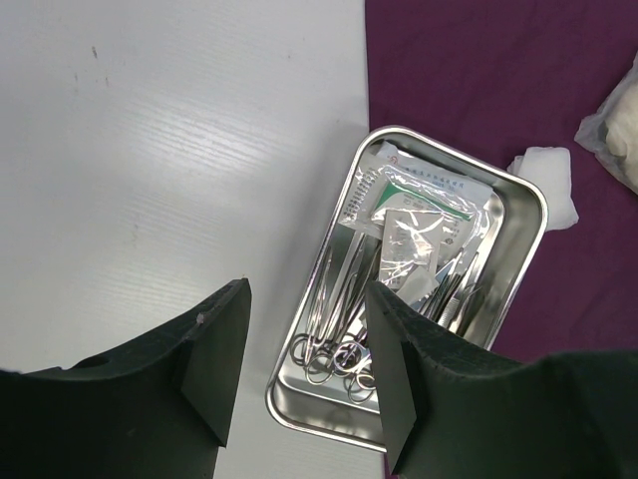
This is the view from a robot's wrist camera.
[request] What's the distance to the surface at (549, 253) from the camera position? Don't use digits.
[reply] thirty-five centimetres
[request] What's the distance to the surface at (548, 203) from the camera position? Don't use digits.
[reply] thirty-two centimetres
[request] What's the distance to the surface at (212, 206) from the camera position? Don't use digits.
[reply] thirty centimetres
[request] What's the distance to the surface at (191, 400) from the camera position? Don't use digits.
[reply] eight centimetres
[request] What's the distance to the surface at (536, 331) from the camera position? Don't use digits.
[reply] thirty-six centimetres
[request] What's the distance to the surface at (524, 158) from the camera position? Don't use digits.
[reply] thirty-one centimetres
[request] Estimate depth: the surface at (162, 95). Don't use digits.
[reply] twenty-eight centimetres
